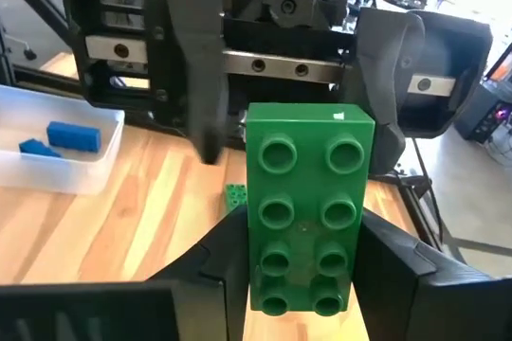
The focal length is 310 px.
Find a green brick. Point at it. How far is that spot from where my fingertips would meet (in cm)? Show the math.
Where the fingertips would meet: at (305, 221), depth ≈ 10.9 cm
Green brick: at (309, 138), depth ≈ 7.7 cm
Forward = object depth − fingertip depth = 7.7 − 10.9 = -3.2 cm
Right of the fingertips ≈ -0.2 cm
Down from the fingertips ≈ -2.6 cm
Total distance = √(forward² + right² + down²) = √((-3.2)² + (-0.2)² + (-2.6)²) = 4.1 cm
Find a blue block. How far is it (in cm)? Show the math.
Location: (71, 136)
Edge pixels: (71, 148), (75, 125)
Apparent span = √((75 − 71)² + (148 − 125)²) = 23 px
Real span ≈ 3.4 cm
Distance = focal length × real span / apparent span = 310 × 3.4 / 23 = 45.8 cm
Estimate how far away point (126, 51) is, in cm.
13.8
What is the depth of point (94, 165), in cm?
37.4
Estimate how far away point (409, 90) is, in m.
0.148
